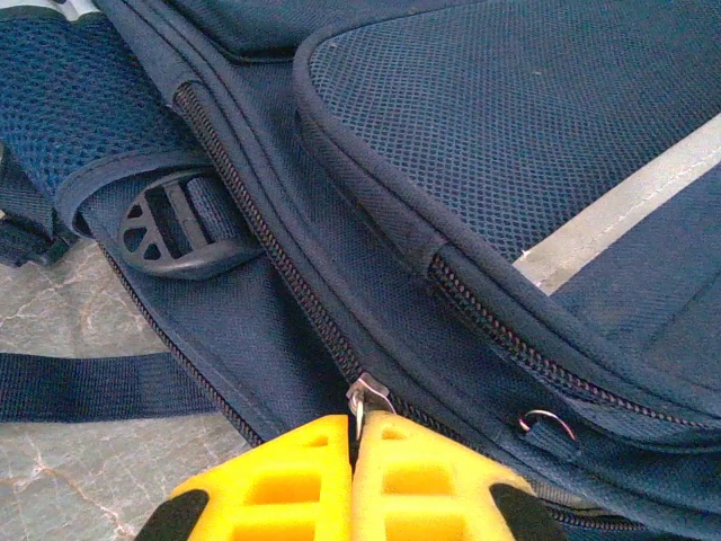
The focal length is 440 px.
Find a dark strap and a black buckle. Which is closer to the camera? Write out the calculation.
Dark strap: pixel (53, 389), depth ≈ 16.3 cm
Black buckle: pixel (166, 241), depth ≈ 11.9 cm
Comparison: 11.9 < 16.3
Answer: black buckle
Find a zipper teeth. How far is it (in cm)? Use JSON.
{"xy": [464, 299], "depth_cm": 9.5}
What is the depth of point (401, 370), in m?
0.102
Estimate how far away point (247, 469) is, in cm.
6.9
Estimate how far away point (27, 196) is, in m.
0.169
